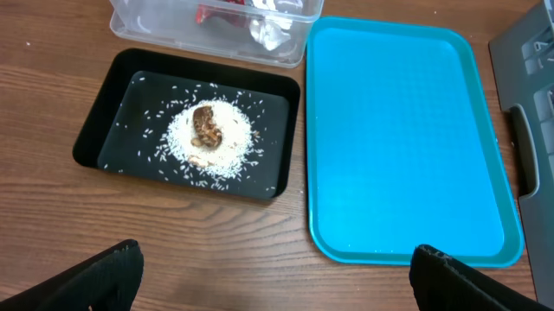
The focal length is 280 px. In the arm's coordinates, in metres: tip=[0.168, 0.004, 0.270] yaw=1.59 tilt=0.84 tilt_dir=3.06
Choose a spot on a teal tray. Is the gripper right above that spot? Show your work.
Teal tray: at (409, 186)
Where the gripper would land: (250, 263)
Error right in the image ≈ 0.227 m
Error up in the image ≈ 0.108 m
Image right, in the arm's axes = (cos(yaw), sin(yaw)) = (cos(1.59), sin(1.59)) = (-0.019, 1.000)
Image up, in the arm's axes = (-sin(yaw), cos(yaw)) = (-1.000, -0.019)
Move = error right · image right + error up · image up = 0.227 · (-0.019, 1.000) + 0.108 · (-1.000, -0.019) = (-0.112, 0.225) m
New position = tip + move = (0.168, 0.004) + (-0.112, 0.225) = (0.056, 0.229) m
Length of the move = √((-0.112)² + 0.225²) = 0.251 m
Lined up (within 0.02 m)? 0.251 ≥ 0.02, so no
